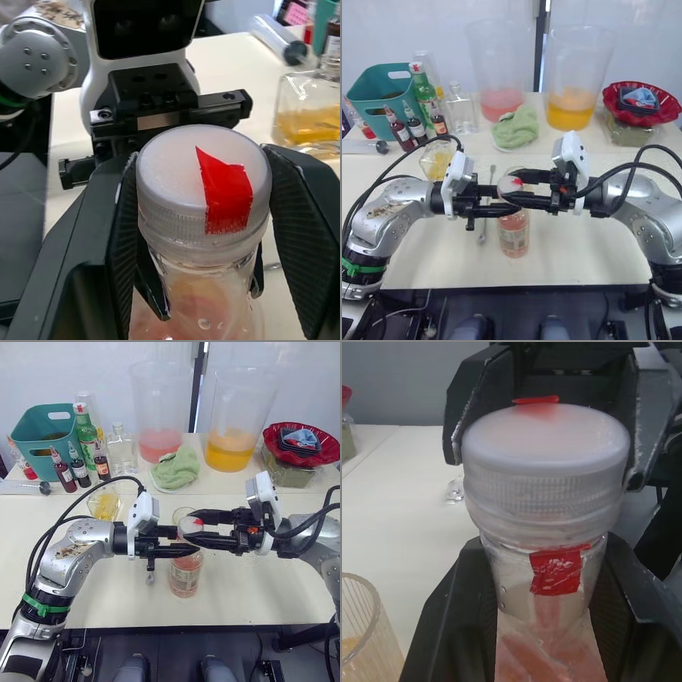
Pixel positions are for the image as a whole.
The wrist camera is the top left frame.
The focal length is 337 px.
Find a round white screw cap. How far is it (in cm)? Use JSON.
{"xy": [202, 171], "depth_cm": 8.7}
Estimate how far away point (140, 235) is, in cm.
11.0
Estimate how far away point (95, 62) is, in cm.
14.5
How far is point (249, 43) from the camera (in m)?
0.648
